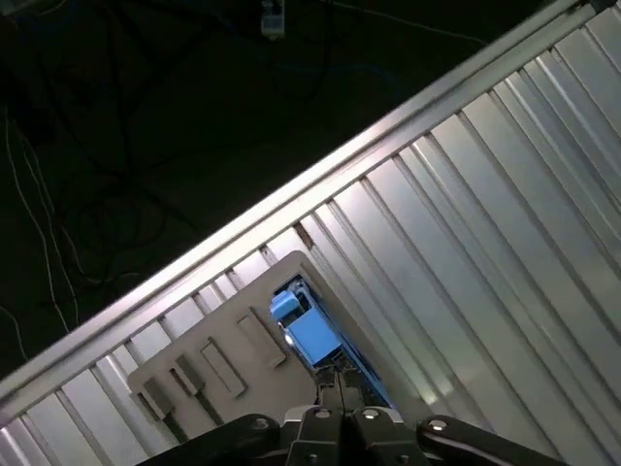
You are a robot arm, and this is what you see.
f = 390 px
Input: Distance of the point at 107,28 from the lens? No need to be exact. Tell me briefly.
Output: The camera is separated from the point at 107,28 by 118 centimeters.
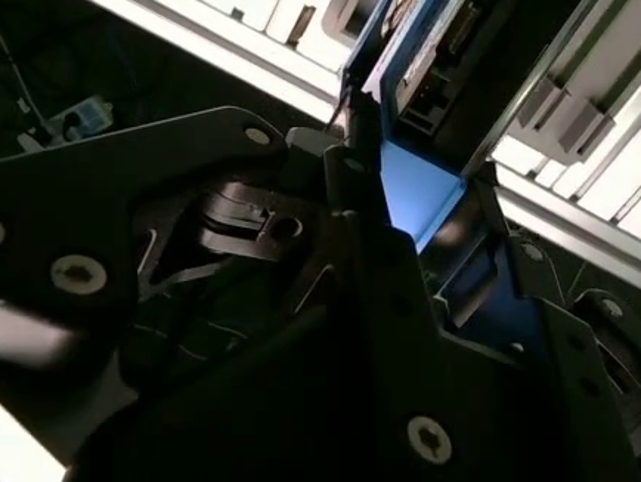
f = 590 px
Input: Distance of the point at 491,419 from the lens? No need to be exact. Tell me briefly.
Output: The camera is separated from the point at 491,419 by 8 centimeters.
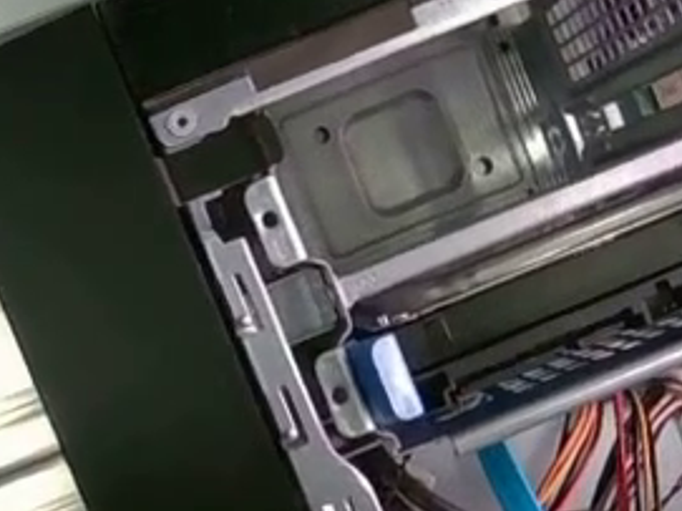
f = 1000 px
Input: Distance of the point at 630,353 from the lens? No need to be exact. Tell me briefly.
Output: The camera is separated from the point at 630,353 by 21 centimeters.
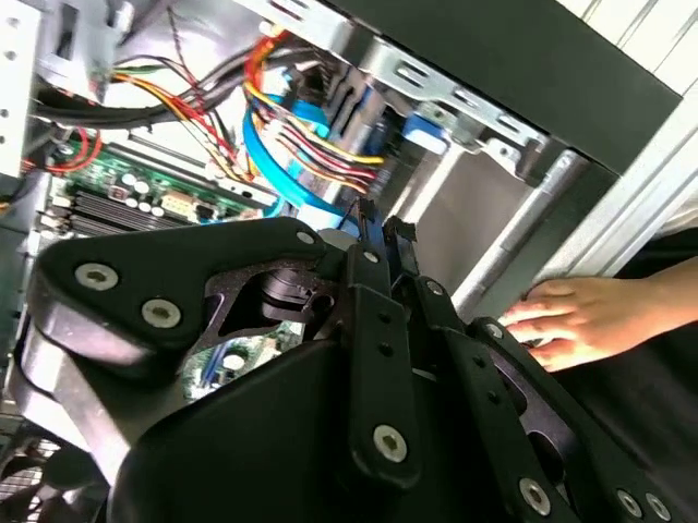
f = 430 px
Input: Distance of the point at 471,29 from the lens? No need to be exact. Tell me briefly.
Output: The camera is separated from the point at 471,29 by 14 centimeters.
